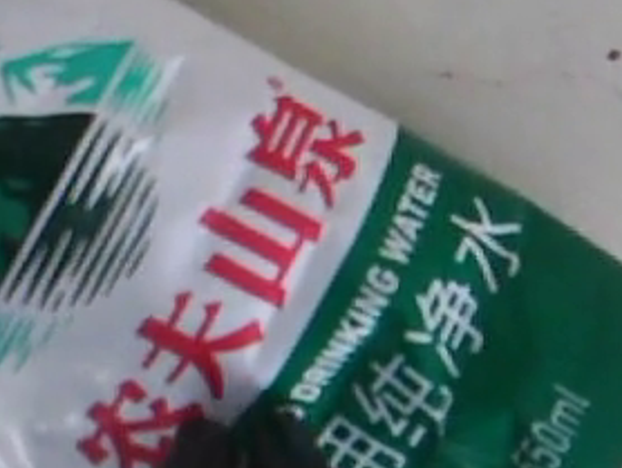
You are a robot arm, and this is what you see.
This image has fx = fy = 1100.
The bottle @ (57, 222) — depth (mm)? It's 117 mm away.
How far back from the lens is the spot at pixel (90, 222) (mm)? It's 117 mm away.
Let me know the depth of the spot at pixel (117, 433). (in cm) It's 12.1 cm away.
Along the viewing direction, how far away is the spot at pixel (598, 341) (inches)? I'd estimate 5.2 in.
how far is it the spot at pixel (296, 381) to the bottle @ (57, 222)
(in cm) They're about 3.1 cm apart.
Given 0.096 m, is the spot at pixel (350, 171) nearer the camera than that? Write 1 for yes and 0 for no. 0
